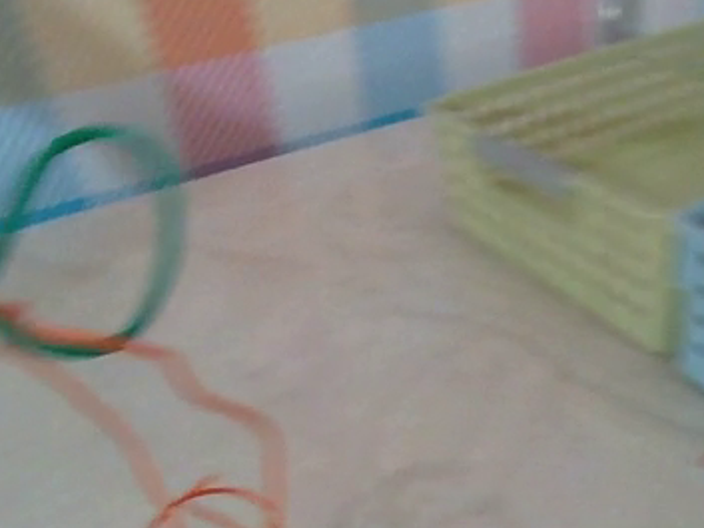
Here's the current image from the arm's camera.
what is distance of the point at (635, 357) to the camera
Answer: 0.373 metres
what is distance of the point at (270, 267) to the camera
Answer: 0.509 metres
what is distance of the point at (587, 429) to the camera
Answer: 0.336 metres
what is distance of the point at (475, 519) to the camera
Answer: 0.302 metres
what is distance of the point at (180, 311) to the camera
Answer: 0.478 metres
what is distance of the point at (78, 487) to the camera
Answer: 0.355 metres
Camera distance of the point at (379, 194)?
Answer: 0.581 metres
